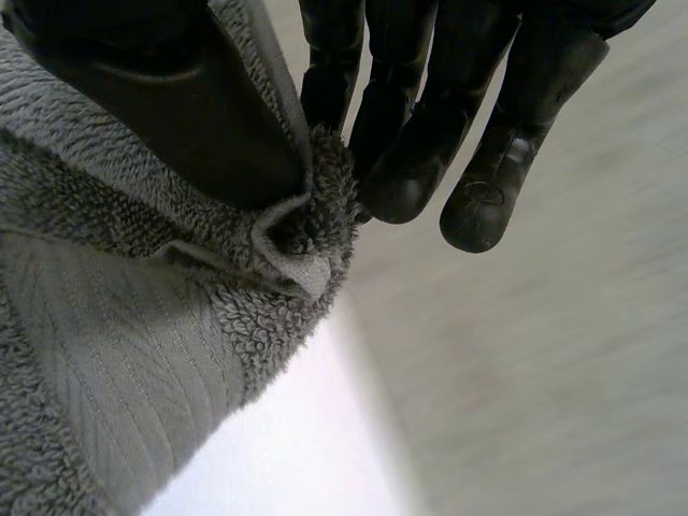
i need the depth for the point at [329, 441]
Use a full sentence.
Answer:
The image puts the point at [329, 441] at a depth of 50.0 centimeters.
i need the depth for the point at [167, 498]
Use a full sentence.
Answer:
The image puts the point at [167, 498] at a depth of 30.6 centimeters.
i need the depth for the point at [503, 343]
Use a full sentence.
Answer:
The image puts the point at [503, 343] at a depth of 52.8 centimeters.
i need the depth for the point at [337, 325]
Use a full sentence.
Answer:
The image puts the point at [337, 325] at a depth of 62.4 centimeters.
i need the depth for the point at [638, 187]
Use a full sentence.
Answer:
The image puts the point at [638, 187] at a depth of 46.3 centimeters.
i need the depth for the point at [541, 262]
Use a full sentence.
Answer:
The image puts the point at [541, 262] at a depth of 50.6 centimeters.
